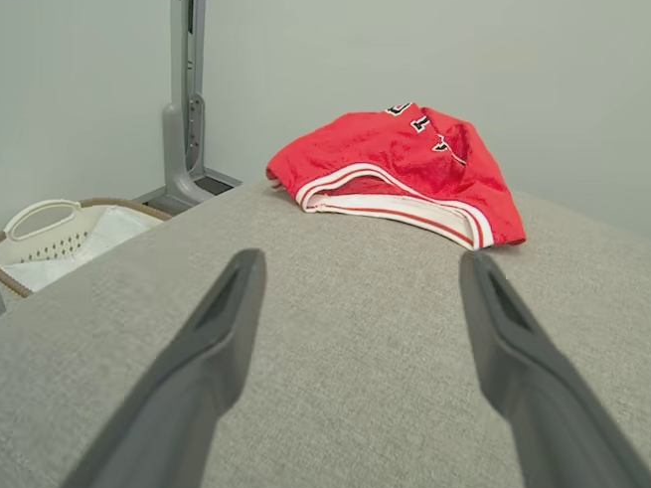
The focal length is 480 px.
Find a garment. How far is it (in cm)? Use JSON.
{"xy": [401, 170], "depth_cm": 45.2}
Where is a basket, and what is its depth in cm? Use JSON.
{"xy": [54, 241], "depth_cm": 72.7}
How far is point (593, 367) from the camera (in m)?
0.297
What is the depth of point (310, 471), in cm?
22.6
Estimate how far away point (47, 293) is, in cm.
30.1
